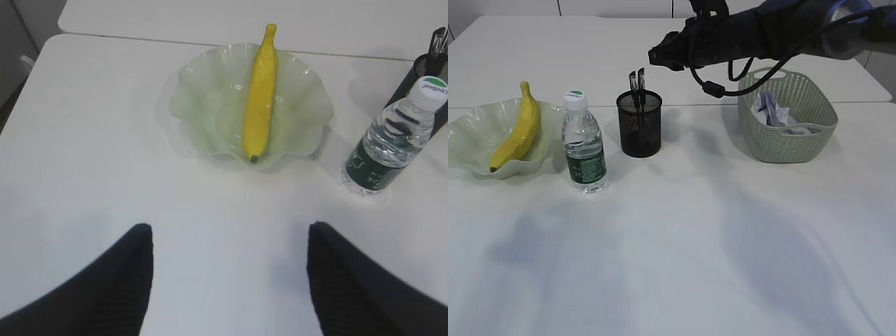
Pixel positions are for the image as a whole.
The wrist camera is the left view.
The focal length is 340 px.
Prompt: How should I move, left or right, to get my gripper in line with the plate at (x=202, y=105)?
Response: Left

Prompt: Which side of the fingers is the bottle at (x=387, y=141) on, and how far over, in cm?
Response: Right 17.0 centimeters

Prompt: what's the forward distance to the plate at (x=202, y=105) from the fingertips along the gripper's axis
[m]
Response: 0.396 meters

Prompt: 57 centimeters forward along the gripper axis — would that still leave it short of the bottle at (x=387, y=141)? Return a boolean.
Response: False

